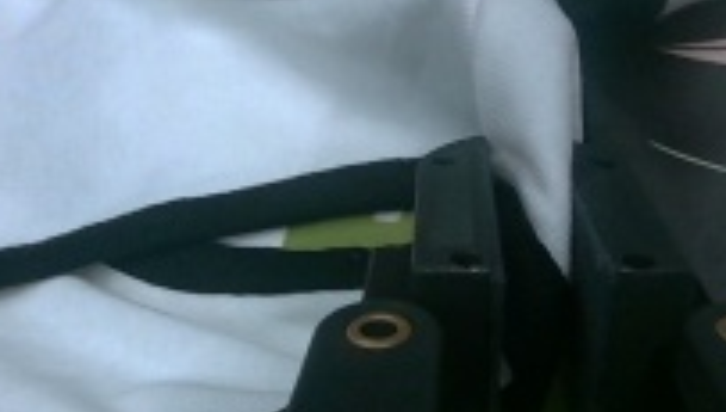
i need the depth for pixel <634, 159>
No need to be exact.

11 centimetres

please estimate depth for pixel <452, 259>
No need to be exact.

8 centimetres

What distance separates pixel <334, 12> from the camera? No need to be exact.

13 centimetres

Which is nearest the camera out of pixel <455, 302> and pixel <702, 69>?

pixel <455, 302>

How much distance lies between pixel <209, 41> and pixel <702, 69>, point to point? No need to be exact.

9 centimetres

